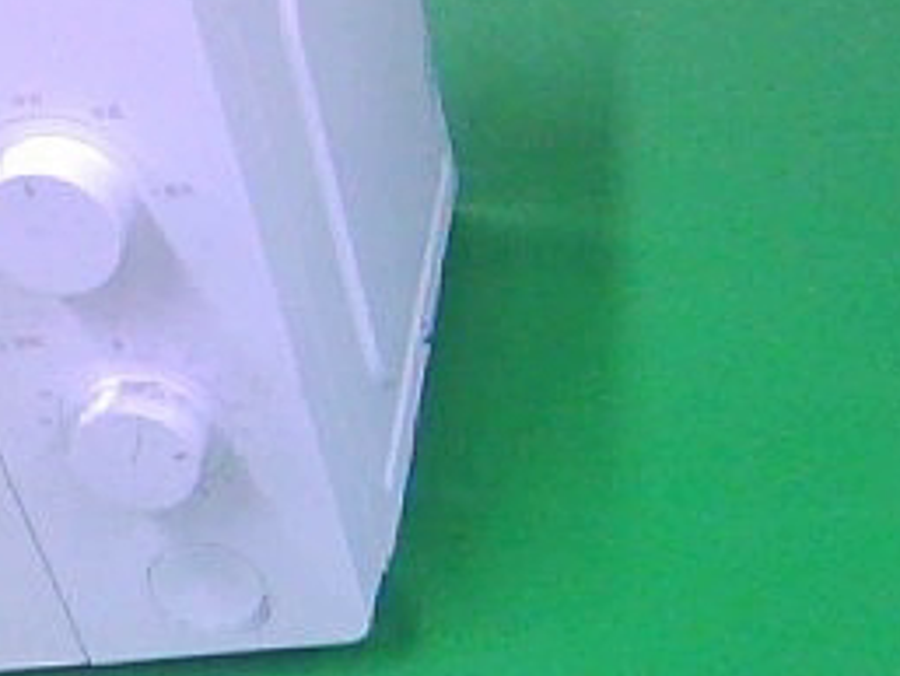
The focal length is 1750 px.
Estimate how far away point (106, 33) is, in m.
0.418
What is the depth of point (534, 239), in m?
0.756
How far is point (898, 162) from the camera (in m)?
0.786
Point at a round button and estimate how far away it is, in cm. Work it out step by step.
Location: (61, 204)
Edge pixels: (19, 285), (89, 144)
Apparent size = sqrt((89 - 19)^2 + (285 - 144)^2) = 157 px
Actual size ≈ 4.1 cm
Depth = focal length * actual size / apparent size = 1750 * 4.1 / 157 = 45.7 cm
